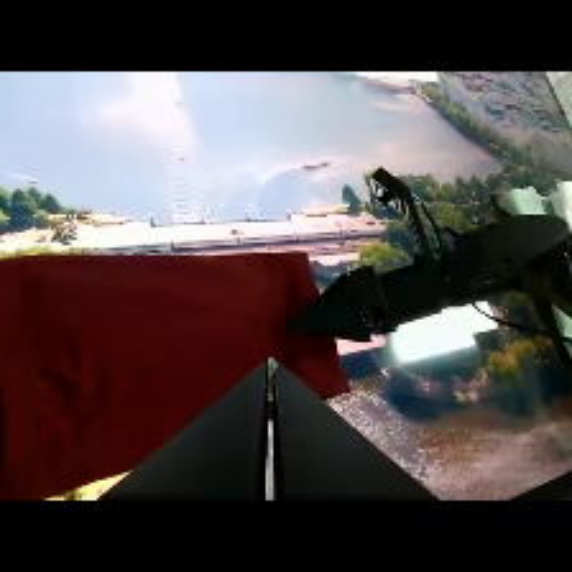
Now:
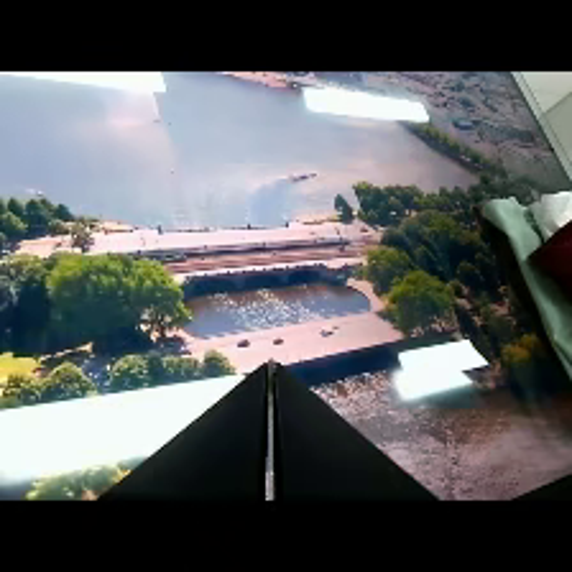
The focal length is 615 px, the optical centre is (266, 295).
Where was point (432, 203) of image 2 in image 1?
[445, 193]
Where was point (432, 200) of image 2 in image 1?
[446, 191]
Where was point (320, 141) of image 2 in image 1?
[334, 127]
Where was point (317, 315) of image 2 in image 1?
hidden
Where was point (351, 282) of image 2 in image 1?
hidden
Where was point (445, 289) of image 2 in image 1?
hidden
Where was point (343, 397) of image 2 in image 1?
hidden
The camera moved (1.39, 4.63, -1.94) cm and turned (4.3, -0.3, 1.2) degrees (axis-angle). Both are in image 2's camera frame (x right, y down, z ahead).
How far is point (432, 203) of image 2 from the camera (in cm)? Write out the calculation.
In image 1: (445, 193)
Lens distortion: small
Without the rotation = (445, 193) rotated by (-4.3, 0.3, -1.2) degrees = (445, 236)
Shift in y = 236 − 203 = 33 px
Pixels from centre = 236 − 295 = -59 px
Depth = (focal length × move down − pixels from centre × move ahead) / shift = (615 × 4.63 − (-59) × (-1.94)) / 33 = (2847.45 − 114.46) / 33 = 2732.99 / 33 = 82.8 cm
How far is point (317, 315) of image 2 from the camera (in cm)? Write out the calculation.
In image 1: hidden, so can't triangulate
Depth ≈ 64.7 cm
